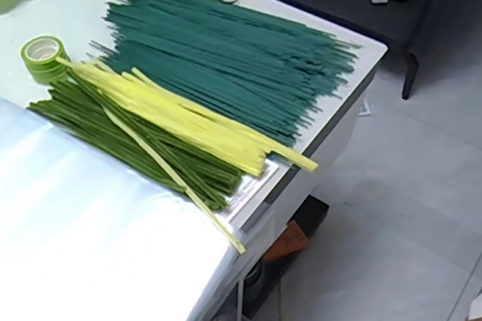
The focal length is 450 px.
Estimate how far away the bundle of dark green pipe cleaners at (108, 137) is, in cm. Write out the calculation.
Opposite edges: (48, 90), (231, 196)
Physical span: about 26.8 cm
Span in the image = sqrt((231 - 48)^2 + (196 - 90)^2) = 211 px
Distance = focal length * physical span / span in the image = 450 * 26.8 / 211 = 57.2 cm
